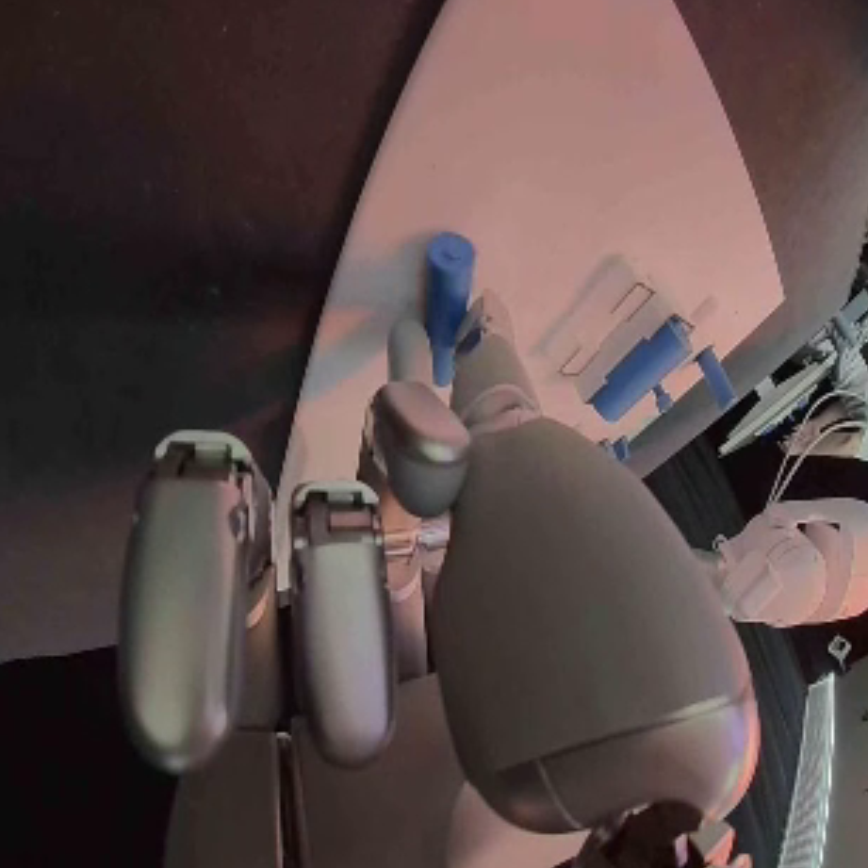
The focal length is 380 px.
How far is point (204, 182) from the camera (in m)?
0.067
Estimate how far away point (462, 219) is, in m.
0.106
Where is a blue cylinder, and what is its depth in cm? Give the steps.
Location: (651, 360)
Endpoints: (595, 409), (685, 331)
Size in pixels = √((685 - 595)² + (409 - 331)²) = 119 px
Actual size ≈ 6.0 cm
Depth = focal length × actual size / size in pixels = 380 × 6.0 / 119 = 19.2 cm
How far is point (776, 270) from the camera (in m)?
0.235
